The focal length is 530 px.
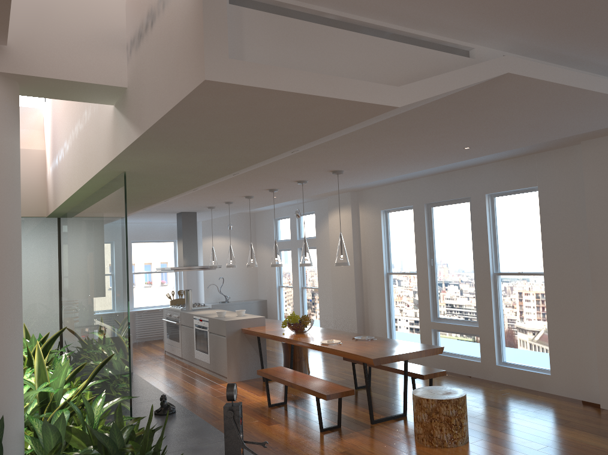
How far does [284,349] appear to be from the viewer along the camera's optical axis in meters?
7.53

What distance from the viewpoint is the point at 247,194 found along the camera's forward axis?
23.5ft

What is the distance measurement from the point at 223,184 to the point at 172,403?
2.51m

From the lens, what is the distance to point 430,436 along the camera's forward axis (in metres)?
4.48

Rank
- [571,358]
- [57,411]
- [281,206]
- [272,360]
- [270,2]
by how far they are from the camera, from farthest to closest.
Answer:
[281,206], [272,360], [571,358], [57,411], [270,2]

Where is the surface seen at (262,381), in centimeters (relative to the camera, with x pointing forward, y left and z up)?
(716, 56, -207)

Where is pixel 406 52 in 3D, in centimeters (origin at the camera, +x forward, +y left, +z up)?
(251, -49, 83)

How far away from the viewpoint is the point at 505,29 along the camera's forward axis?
8.49ft

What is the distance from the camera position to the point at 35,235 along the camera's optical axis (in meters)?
6.45

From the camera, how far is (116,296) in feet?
12.5

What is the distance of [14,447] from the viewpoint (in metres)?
2.48

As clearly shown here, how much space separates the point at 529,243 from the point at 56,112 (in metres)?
5.45

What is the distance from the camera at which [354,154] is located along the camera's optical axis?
4.69m

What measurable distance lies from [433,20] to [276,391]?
518 cm

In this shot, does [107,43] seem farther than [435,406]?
No

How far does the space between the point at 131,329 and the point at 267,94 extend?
1021cm

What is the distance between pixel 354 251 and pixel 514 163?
3.27 metres

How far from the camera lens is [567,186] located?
5.74 metres

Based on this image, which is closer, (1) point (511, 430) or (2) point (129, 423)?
(2) point (129, 423)

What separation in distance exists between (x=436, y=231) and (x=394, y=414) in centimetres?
295

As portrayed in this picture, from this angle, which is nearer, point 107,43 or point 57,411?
point 107,43

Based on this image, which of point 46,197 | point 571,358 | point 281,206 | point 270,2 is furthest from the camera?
point 281,206

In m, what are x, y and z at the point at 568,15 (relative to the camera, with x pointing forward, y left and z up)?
(2.47, -1.23, 0.98)
